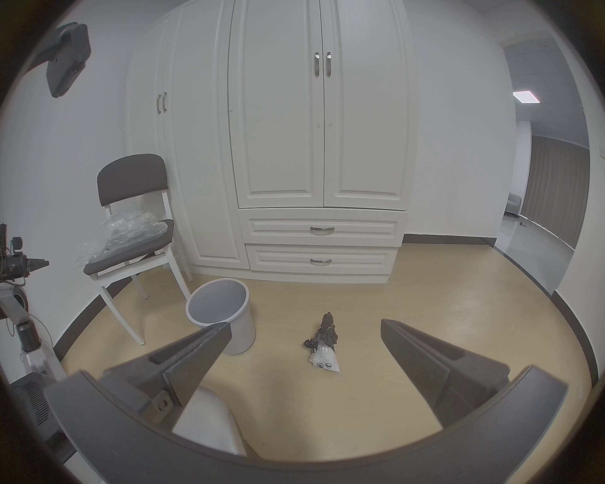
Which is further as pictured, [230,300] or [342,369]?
[230,300]

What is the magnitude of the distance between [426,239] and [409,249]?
259mm

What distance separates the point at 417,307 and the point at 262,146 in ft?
3.490

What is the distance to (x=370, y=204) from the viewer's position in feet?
2.227

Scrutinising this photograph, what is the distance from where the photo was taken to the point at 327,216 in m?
0.710

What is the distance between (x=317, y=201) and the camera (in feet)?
2.293

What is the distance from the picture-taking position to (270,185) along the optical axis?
683mm

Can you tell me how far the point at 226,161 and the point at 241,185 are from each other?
0.426ft

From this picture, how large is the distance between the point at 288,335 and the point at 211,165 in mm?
829

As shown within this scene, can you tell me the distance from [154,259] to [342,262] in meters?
0.835

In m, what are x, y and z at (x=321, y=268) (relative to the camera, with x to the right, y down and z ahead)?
(0.103, 0.138, 0.862)

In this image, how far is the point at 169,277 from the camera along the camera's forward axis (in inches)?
37.51

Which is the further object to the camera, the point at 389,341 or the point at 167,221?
the point at 167,221

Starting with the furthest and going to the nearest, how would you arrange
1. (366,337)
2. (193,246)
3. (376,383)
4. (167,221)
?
1. (193,246)
2. (167,221)
3. (366,337)
4. (376,383)

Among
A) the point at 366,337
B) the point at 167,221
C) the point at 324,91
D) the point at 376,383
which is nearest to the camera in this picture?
the point at 376,383

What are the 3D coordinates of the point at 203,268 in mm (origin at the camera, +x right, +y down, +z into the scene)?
(-650, 171, 972)

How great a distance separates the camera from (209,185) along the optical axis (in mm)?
700

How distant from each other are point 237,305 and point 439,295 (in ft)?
3.553

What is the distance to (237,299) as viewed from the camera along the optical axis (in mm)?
630

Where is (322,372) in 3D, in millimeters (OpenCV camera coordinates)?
(73, 462, 486)

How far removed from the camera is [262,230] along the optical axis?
2.548 feet

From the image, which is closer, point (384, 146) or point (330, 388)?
point (330, 388)

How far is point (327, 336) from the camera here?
480 millimetres
